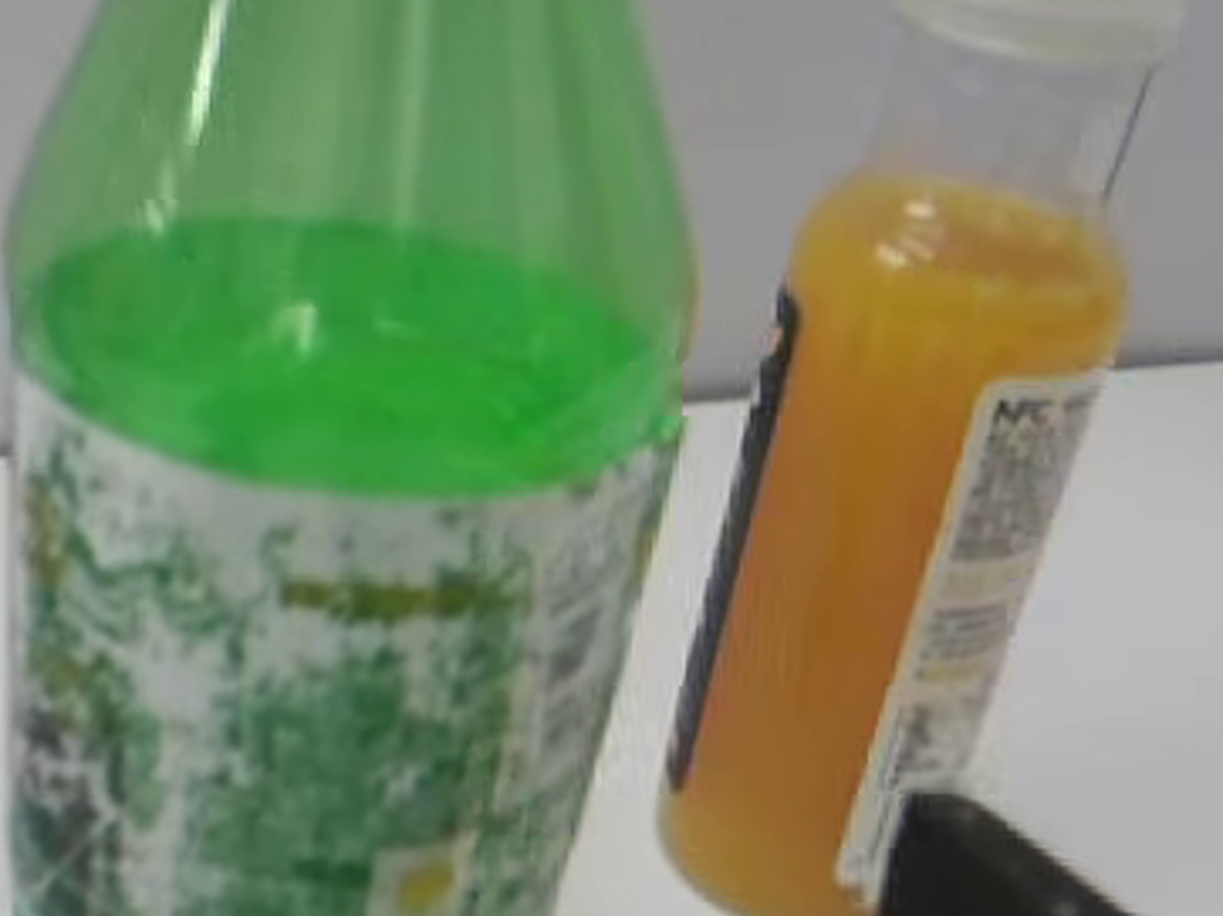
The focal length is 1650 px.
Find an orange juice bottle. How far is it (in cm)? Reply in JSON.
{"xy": [954, 285], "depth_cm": 27.0}
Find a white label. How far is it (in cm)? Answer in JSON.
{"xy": [1028, 420], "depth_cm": 27.9}
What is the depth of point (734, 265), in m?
0.545
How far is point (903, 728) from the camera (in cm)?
31.2
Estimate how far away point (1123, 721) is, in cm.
41.7
